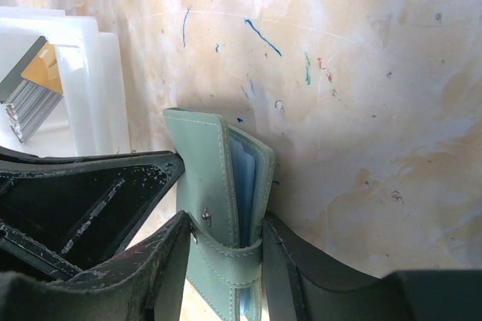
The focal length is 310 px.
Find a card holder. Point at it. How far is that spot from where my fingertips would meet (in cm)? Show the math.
Where the fingertips would meet: pixel (226, 216), depth ≈ 14.9 cm
Card holder: pixel (224, 259), depth ≈ 13.6 cm
Forward = object depth - fingertip depth = 13.6 - 14.9 = -1.3 cm
Right of the fingertips ≈ 0.0 cm
Down from the fingertips ≈ 1.7 cm
Distance = √(forward² + right² + down²) = √((-1.3)² + 0.0² + 1.7²) = 2.1 cm
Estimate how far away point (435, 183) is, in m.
0.091
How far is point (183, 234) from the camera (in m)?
0.125
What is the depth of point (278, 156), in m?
0.136
